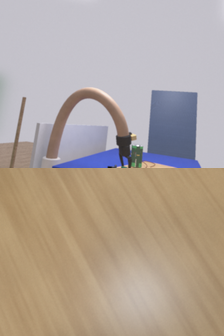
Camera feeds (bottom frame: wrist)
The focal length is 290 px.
The point at (x=161, y=302): less than 20 cm from camera? Yes
The point at (x=45, y=302): less than 34 cm from camera? Yes
The point at (x=174, y=215): less than 32 cm from camera? Yes
The point at (x=102, y=237): less than 40 cm from camera? Yes
The point at (x=98, y=312): less than 9.8 cm from camera? No
